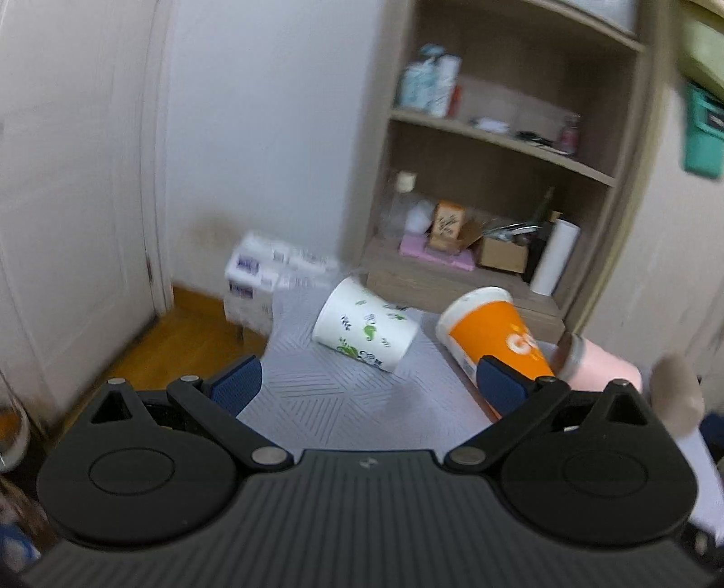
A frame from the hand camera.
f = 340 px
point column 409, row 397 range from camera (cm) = 28.8
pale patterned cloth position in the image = column 317, row 398
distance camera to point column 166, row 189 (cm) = 111.0
